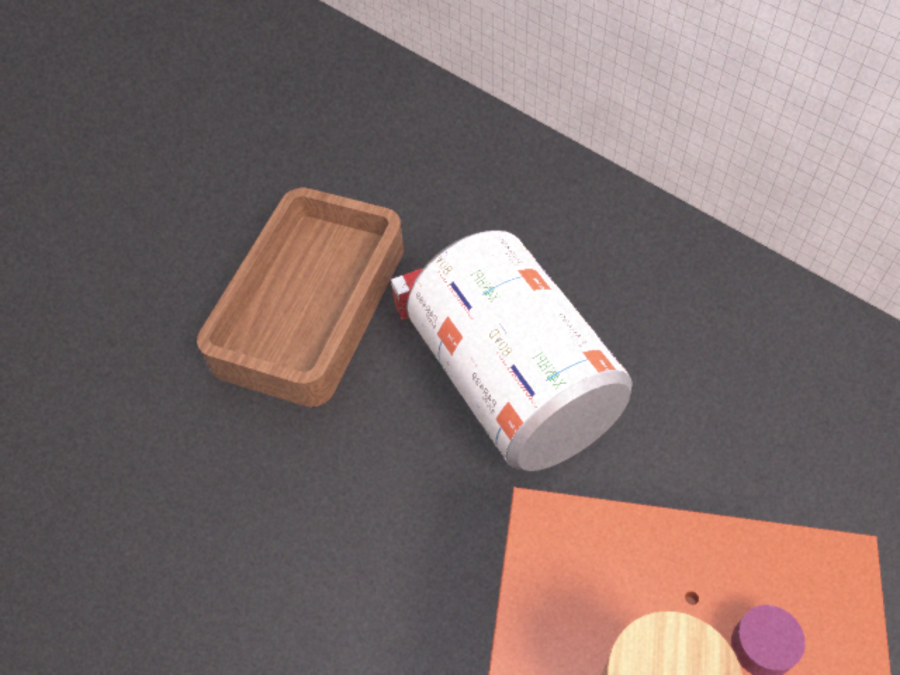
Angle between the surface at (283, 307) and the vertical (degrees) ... 90 degrees
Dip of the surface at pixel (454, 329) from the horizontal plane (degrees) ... 51 degrees
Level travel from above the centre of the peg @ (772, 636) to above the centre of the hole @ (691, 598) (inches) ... 1.2 inches
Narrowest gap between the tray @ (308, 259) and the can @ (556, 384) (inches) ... 1.2 inches
